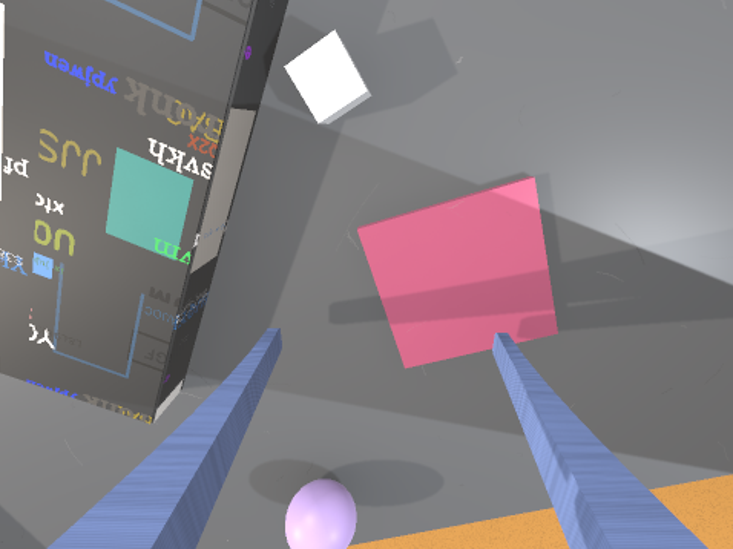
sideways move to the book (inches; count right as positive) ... -4.5
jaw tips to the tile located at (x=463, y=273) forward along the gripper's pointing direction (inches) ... 0.4
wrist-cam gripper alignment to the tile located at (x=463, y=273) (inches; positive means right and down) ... [1.3, -1.1]
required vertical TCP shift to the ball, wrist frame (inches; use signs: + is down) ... 3.9
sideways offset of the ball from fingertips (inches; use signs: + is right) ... -1.3
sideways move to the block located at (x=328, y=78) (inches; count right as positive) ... -0.8
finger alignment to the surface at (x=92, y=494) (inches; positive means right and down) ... [-7.6, 5.2]
